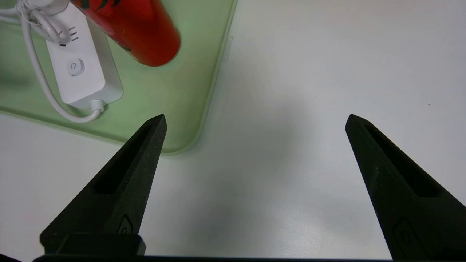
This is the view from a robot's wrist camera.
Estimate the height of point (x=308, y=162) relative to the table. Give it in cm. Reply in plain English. Measured up from the table, point (x=308, y=162) is at 0 centimetres.
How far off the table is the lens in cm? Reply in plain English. The camera is 23 centimetres above the table.
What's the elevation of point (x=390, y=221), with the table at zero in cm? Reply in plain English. Point (x=390, y=221) is 15 centimetres above the table.
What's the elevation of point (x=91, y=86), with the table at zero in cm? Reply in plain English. Relative to the table, the height of point (x=91, y=86) is 3 centimetres.
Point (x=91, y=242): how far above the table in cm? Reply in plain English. Relative to the table, the height of point (x=91, y=242) is 18 centimetres.
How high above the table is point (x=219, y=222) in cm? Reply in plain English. Measured up from the table, point (x=219, y=222) is at 0 centimetres.
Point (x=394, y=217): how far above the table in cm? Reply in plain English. Point (x=394, y=217) is 15 centimetres above the table.
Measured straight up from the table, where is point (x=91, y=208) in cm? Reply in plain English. Relative to the table, the height of point (x=91, y=208) is 17 centimetres.
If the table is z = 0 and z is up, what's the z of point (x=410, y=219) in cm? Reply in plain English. Point (x=410, y=219) is 16 centimetres above the table.
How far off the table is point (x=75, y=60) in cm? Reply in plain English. Point (x=75, y=60) is 4 centimetres above the table.
